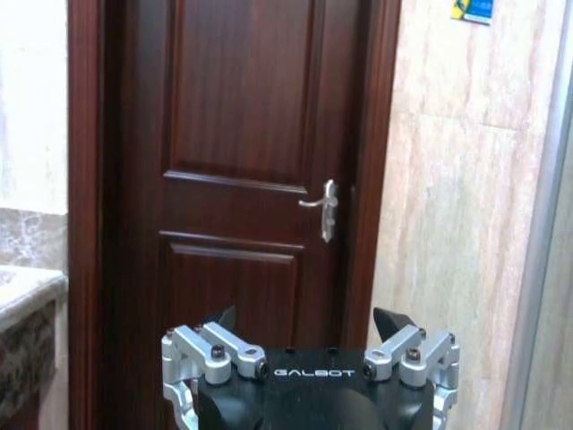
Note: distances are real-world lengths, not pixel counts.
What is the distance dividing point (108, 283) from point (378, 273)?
0.772 meters

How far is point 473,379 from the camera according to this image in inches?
35.42

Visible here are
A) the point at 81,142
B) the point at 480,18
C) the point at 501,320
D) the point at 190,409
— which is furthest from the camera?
the point at 501,320

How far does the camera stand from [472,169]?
0.841m

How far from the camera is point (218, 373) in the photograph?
0.409ft

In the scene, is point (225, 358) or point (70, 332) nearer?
point (225, 358)

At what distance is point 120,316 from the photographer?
34.69 inches

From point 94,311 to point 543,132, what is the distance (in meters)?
1.327

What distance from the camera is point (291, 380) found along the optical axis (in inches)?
4.92

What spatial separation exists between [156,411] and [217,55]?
85.3 cm

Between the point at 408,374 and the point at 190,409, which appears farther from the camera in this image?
the point at 190,409

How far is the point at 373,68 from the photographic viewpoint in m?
0.777

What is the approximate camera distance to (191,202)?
0.872 metres

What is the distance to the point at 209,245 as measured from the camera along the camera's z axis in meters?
0.889

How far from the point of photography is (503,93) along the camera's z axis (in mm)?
830

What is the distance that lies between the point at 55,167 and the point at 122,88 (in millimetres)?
231

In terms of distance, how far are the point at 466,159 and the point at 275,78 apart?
0.585 metres

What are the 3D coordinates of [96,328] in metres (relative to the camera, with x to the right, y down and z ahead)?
(-0.531, 0.224, 0.788)

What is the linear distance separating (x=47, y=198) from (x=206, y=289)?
45.0 centimetres

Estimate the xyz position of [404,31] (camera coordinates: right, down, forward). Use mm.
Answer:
(309, -383, 792)

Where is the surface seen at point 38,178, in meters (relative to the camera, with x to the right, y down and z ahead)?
(-0.652, -0.077, 0.745)

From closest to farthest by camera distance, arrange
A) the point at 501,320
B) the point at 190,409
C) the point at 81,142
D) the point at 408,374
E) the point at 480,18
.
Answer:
the point at 408,374 < the point at 190,409 < the point at 81,142 < the point at 480,18 < the point at 501,320

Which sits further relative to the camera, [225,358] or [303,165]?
[303,165]
